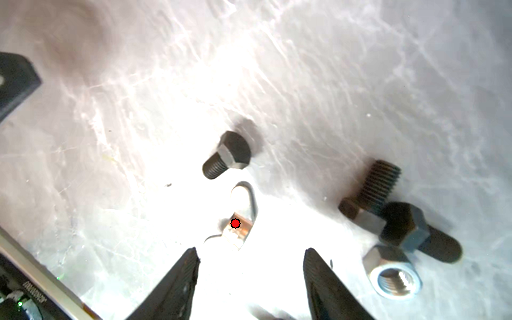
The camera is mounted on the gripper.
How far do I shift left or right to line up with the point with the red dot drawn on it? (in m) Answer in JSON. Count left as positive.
{"left_m": 0.008}
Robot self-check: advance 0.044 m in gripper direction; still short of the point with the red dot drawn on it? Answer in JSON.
{"result": false}
